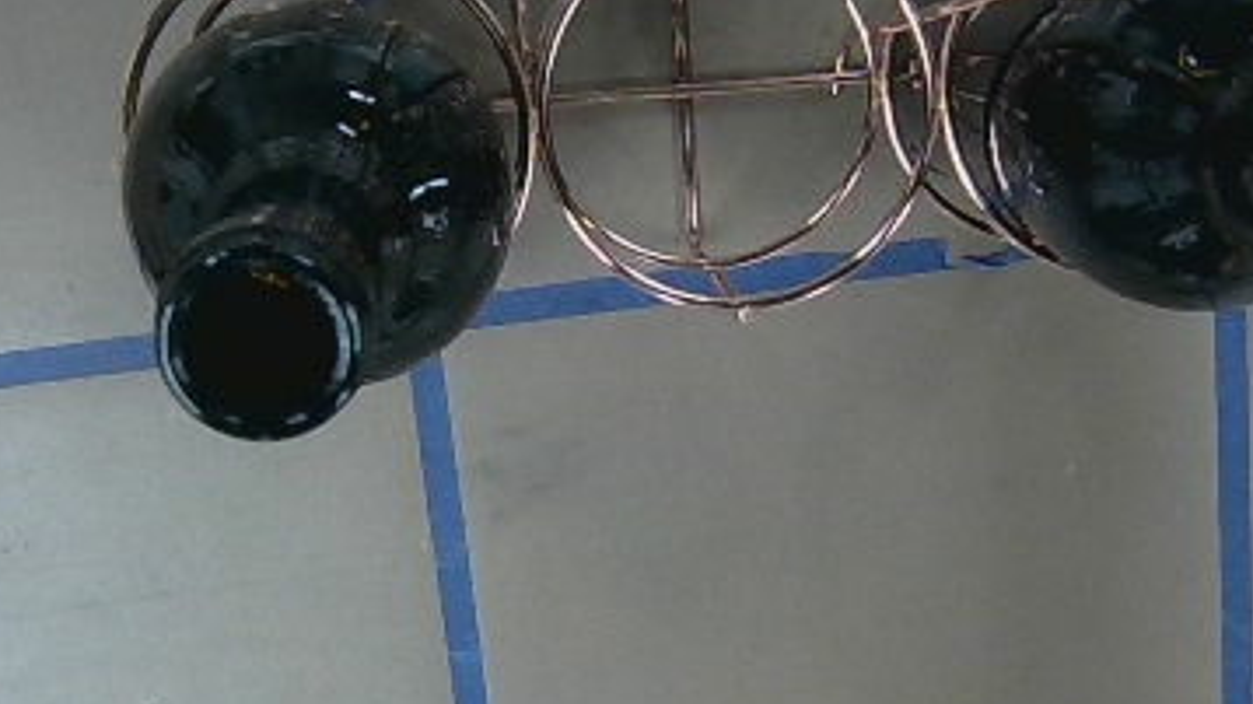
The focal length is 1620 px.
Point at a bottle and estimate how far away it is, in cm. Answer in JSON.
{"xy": [316, 159], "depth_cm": 25.5}
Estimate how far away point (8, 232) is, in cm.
44.8
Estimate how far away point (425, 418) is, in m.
0.47
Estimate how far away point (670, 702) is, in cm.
49.4
